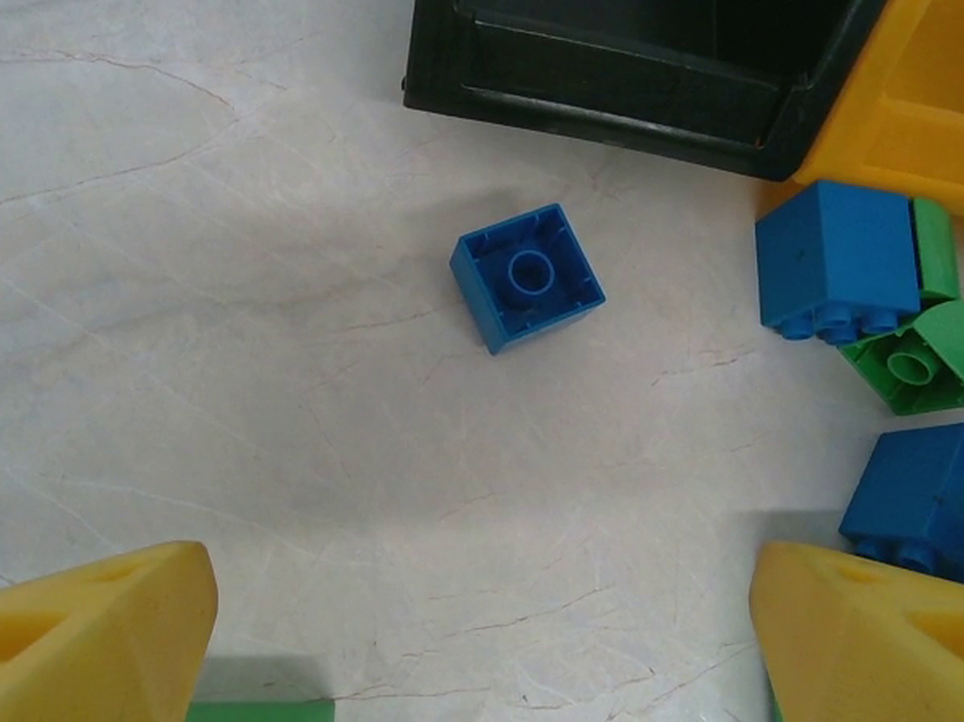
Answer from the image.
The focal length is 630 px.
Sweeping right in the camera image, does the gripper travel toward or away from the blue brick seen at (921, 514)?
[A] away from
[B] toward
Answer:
B
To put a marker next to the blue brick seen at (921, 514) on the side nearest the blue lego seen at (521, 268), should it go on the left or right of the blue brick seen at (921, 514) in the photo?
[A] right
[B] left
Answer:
B
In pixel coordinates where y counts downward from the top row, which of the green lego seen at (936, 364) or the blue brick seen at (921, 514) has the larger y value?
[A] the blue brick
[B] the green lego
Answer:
A
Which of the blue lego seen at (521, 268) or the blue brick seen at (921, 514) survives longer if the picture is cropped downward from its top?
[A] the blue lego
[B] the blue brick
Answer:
B
